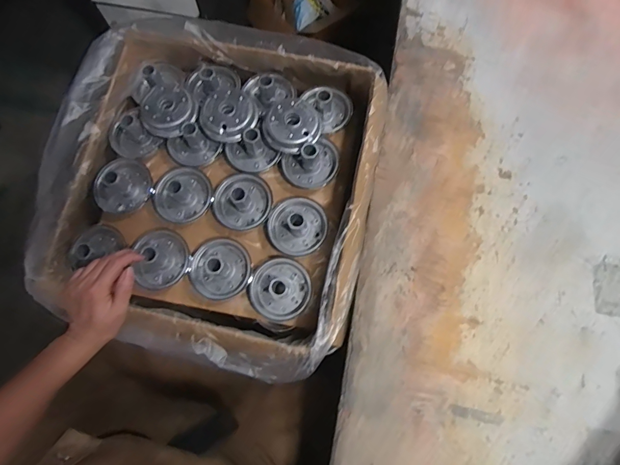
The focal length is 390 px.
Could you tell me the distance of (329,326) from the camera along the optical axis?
509 mm

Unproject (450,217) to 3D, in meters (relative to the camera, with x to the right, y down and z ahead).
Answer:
(0.206, -0.022, 0.570)

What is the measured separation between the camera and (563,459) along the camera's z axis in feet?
1.551

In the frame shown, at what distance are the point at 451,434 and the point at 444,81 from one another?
0.531m

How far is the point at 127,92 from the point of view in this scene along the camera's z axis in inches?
25.48

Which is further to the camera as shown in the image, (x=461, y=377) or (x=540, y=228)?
(x=540, y=228)

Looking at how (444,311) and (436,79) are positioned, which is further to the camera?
(436,79)

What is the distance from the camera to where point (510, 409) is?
491 millimetres

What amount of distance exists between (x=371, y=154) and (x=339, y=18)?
32.91 inches

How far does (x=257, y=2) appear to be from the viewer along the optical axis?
4.202ft

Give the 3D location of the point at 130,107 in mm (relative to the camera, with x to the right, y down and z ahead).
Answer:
(-308, -214, 666)

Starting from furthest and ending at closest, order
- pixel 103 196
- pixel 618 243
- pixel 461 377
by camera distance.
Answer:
pixel 103 196, pixel 618 243, pixel 461 377

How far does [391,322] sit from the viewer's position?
52.4cm

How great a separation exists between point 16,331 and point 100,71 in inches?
56.84

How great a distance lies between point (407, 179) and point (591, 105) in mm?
343

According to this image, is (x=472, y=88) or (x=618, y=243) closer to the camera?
(x=618, y=243)

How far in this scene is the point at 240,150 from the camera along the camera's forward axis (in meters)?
0.646

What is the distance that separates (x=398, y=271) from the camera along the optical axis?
1.795ft

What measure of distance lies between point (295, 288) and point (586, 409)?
0.408 meters

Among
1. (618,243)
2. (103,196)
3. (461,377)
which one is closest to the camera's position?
(461,377)

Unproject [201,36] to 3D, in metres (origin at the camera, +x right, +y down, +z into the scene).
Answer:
(-0.172, -0.311, 0.617)

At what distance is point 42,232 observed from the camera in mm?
563

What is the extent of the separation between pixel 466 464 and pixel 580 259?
12.57 inches
